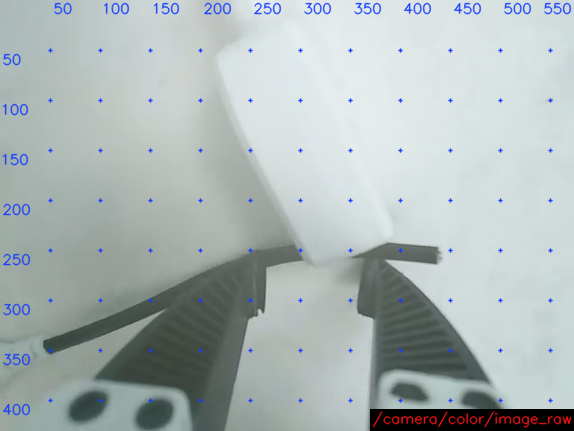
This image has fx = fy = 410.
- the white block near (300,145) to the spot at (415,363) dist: 0.059 metres.
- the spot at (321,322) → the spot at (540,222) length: 0.075 metres.
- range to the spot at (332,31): 0.104 metres.
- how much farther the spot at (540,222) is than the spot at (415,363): 0.034 metres.
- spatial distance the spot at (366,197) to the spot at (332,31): 0.044 metres.
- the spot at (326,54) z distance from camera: 0.107 metres.
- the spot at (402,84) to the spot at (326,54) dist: 0.021 metres.
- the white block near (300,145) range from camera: 0.109 metres.
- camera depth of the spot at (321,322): 0.143 metres.
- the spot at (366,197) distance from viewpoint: 0.113 metres.
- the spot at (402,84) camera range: 0.108 metres.
